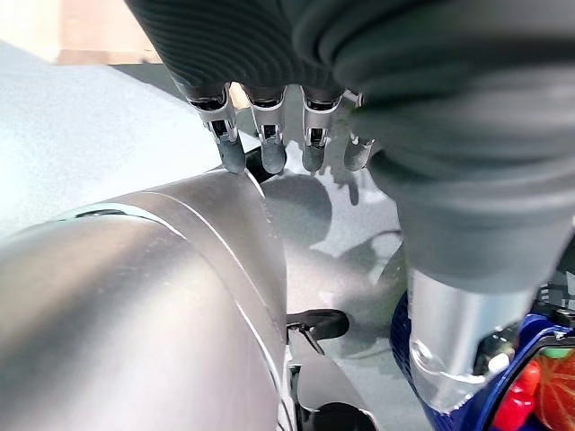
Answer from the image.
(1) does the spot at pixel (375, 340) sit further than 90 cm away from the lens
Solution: no
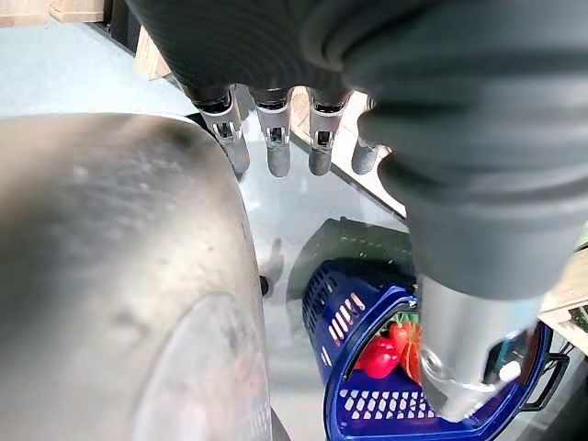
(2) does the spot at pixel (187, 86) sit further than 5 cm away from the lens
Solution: yes
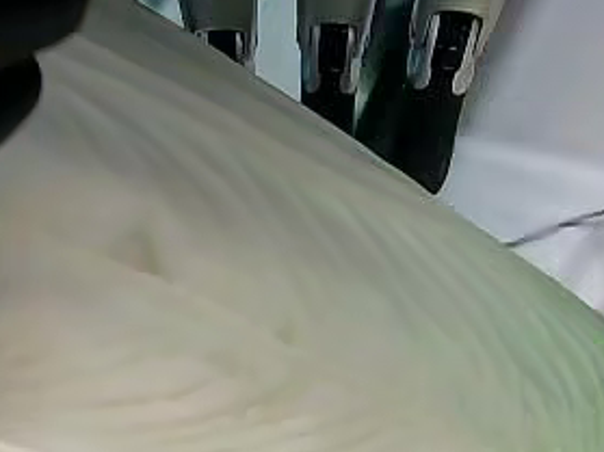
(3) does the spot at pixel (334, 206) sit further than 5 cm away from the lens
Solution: yes
